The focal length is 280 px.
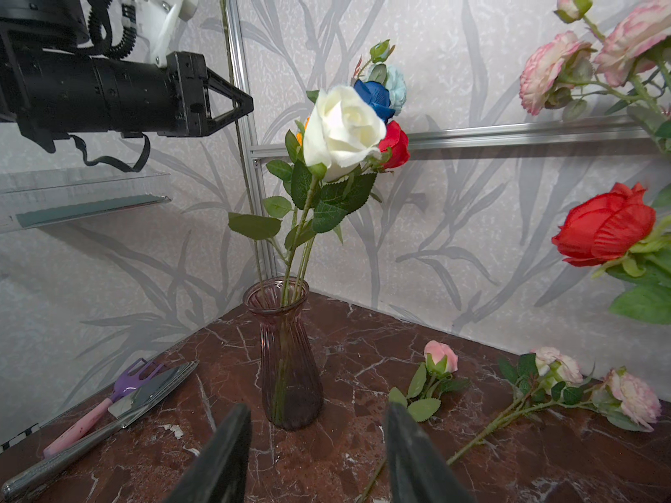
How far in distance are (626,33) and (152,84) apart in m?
0.440

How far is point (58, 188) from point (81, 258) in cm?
13.9

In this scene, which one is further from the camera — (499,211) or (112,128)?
(499,211)

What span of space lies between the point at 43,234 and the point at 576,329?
1009 millimetres

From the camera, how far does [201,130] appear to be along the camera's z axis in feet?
0.889

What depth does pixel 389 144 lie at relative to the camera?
0.392 metres

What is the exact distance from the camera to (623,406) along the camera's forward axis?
426 millimetres

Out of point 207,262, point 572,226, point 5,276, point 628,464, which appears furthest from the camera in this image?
point 207,262

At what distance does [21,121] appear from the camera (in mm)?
201

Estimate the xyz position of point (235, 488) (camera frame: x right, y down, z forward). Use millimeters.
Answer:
(-28, 62, 76)

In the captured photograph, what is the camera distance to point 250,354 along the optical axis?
0.615 meters

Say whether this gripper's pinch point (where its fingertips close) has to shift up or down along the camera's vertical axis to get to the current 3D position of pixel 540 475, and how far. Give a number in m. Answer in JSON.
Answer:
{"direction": "down", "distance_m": 0.220}

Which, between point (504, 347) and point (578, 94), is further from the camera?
point (504, 347)

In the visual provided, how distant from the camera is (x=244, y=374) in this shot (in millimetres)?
564

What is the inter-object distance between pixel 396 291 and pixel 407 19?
536 mm

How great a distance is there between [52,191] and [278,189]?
1.679ft

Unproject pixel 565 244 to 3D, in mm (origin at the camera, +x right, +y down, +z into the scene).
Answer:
(216, -6, 285)

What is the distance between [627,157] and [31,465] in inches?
39.65

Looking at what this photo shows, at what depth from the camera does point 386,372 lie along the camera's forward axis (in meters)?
0.556

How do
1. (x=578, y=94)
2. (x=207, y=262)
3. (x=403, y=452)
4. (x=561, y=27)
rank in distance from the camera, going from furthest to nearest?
(x=207, y=262)
(x=561, y=27)
(x=578, y=94)
(x=403, y=452)

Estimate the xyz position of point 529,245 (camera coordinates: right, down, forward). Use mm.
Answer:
(351, -10, 545)

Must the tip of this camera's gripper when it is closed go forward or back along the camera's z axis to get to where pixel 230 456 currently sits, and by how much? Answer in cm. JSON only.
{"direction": "back", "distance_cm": 2.5}

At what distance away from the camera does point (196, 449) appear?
0.427 m

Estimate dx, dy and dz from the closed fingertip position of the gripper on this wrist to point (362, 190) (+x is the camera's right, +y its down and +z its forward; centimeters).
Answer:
(2.9, -9.7, 13.6)

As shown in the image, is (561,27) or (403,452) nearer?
(403,452)

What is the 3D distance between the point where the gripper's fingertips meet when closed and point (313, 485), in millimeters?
375

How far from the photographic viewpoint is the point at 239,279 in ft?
2.940
